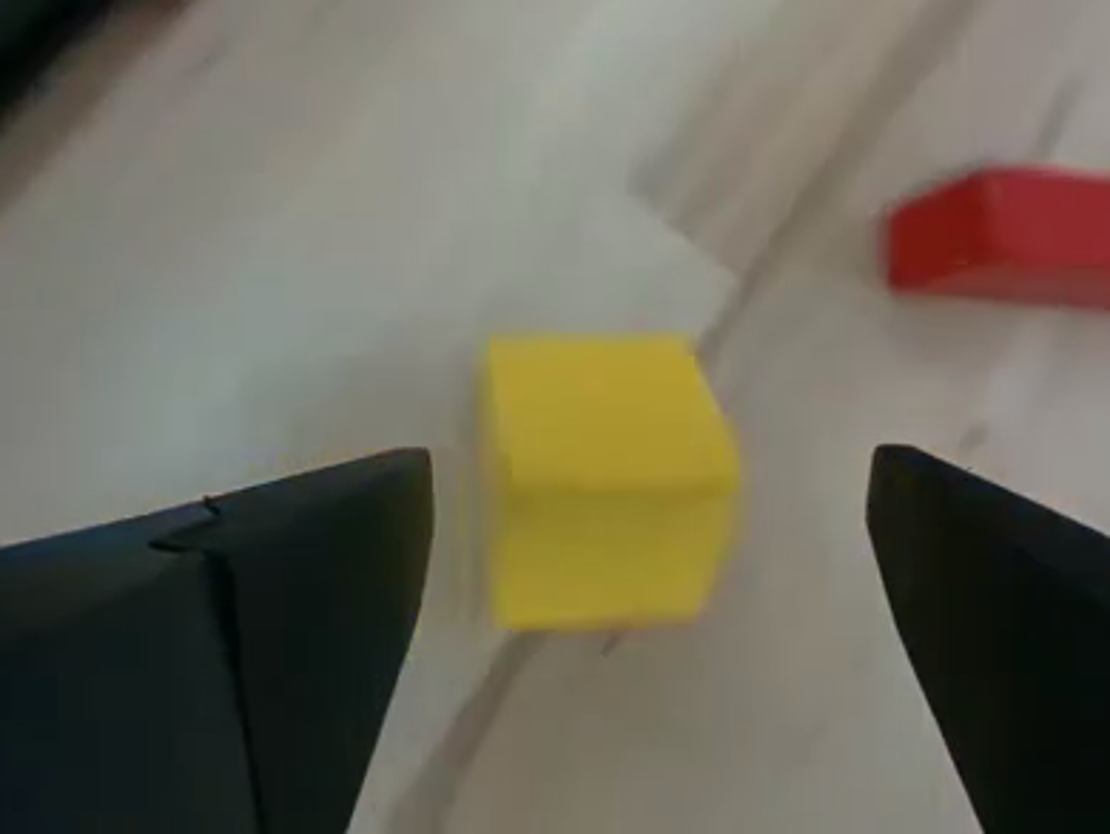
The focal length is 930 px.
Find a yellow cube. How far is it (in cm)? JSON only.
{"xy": [610, 462], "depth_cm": 10.8}
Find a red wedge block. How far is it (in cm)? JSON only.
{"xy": [1023, 234], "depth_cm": 12.5}
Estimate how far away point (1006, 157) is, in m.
0.153
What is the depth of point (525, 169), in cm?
13.4
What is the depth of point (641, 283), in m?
0.135
